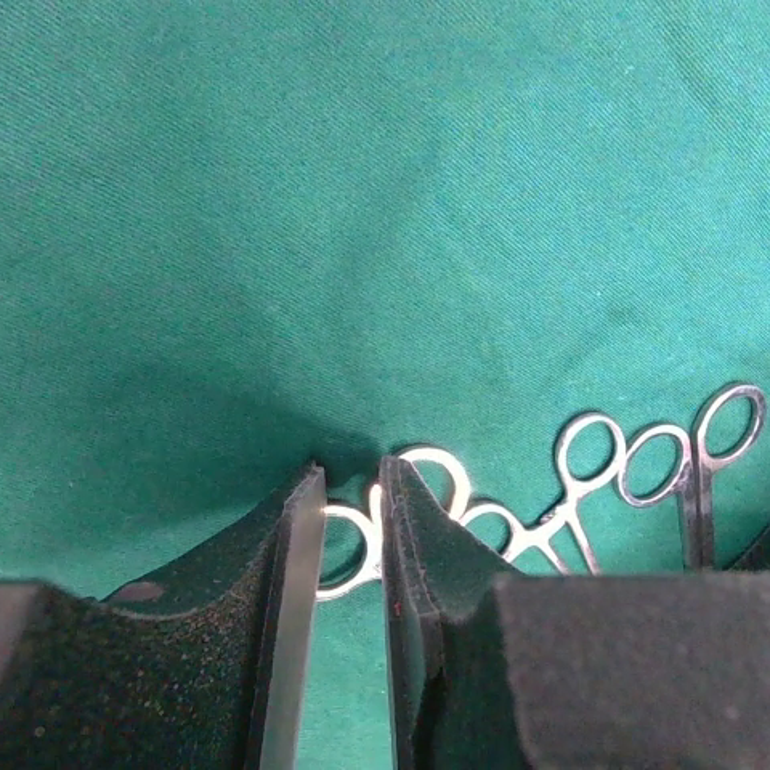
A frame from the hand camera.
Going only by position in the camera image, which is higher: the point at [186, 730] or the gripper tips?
The gripper tips
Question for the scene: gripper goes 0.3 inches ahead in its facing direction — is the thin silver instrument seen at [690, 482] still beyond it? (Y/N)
Y
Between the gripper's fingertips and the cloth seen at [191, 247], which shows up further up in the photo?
The cloth seen at [191, 247]
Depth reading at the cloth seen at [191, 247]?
4.5 inches
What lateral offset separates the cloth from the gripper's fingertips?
Left: 1.1 inches
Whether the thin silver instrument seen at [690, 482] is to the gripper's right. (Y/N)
Y
